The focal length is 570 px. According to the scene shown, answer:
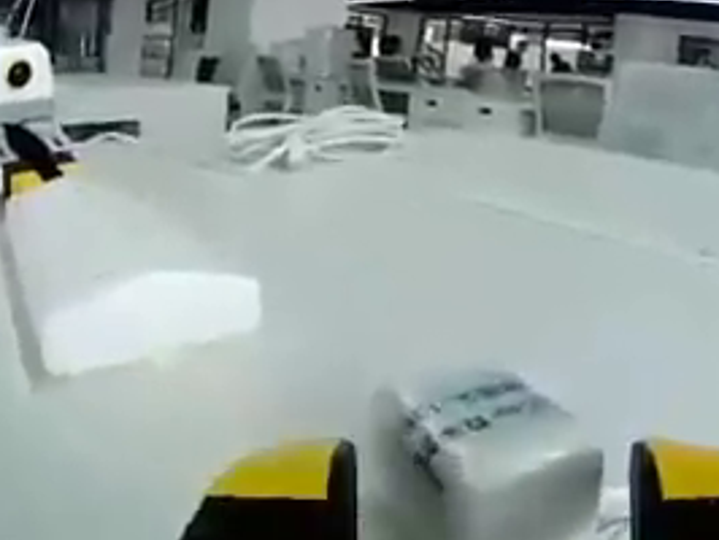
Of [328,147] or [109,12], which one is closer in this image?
[328,147]

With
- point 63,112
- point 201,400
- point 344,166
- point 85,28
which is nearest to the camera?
point 201,400

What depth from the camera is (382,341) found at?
0.235 meters

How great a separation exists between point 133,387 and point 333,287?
12.5 cm

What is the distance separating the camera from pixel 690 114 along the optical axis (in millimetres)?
1083

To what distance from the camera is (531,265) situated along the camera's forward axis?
1.076ft

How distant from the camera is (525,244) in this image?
370 mm

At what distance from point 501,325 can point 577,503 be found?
148 millimetres

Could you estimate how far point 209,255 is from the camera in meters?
0.248

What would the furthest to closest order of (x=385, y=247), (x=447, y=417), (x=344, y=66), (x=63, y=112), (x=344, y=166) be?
(x=344, y=66), (x=63, y=112), (x=344, y=166), (x=385, y=247), (x=447, y=417)

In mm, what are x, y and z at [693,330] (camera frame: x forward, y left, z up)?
(237, -156, -33)

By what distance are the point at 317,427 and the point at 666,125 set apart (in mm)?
1243

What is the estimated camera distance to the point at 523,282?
305mm

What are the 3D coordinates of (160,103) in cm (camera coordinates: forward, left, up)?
(222.2, 85.6, 65.6)

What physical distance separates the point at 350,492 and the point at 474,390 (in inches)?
1.57

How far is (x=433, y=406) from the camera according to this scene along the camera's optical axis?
0.398ft

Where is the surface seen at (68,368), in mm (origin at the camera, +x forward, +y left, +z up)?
(195, 112, -39)

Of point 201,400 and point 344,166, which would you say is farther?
point 344,166

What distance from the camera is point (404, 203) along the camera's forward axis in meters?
0.473

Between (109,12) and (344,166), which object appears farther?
(109,12)

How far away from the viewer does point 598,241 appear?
1.245ft

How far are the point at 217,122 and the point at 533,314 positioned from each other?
2.252m

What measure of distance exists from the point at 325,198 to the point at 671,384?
338 millimetres
